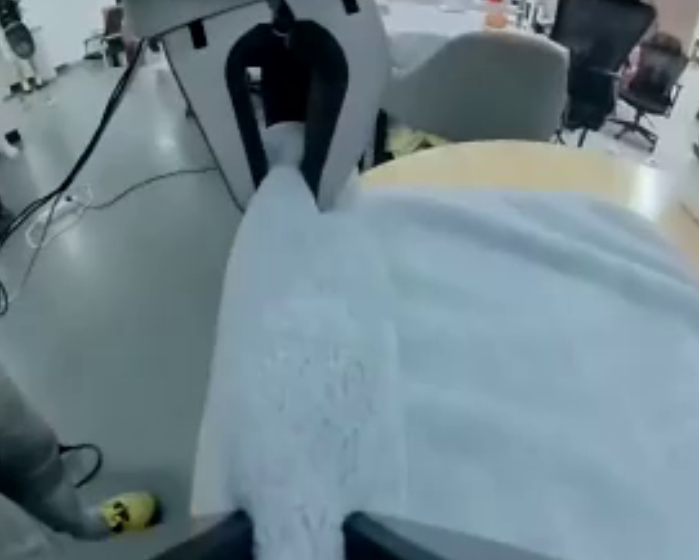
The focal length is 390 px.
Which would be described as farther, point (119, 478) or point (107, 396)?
point (107, 396)

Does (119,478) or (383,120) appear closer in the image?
(119,478)

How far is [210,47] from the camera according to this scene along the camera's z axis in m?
0.159

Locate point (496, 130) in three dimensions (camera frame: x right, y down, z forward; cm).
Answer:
(35.2, -35.8, 90.0)

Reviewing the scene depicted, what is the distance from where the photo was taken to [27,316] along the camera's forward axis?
120.4 centimetres

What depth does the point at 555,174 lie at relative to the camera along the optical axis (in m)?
0.348

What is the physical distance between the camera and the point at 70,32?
4175mm

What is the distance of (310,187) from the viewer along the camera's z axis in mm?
194

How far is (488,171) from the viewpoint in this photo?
33.6cm

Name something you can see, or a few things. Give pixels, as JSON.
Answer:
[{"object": "towel", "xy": [571, 370]}]

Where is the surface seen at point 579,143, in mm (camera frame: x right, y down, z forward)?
(1750, -1058, 2765)

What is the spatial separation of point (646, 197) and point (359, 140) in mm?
323

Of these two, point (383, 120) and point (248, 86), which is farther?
point (383, 120)

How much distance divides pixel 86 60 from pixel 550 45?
20.487 ft

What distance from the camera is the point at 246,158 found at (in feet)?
0.607

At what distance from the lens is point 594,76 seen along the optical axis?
152.0 cm

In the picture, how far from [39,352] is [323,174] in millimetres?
1429

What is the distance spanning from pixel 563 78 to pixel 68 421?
1.572 meters
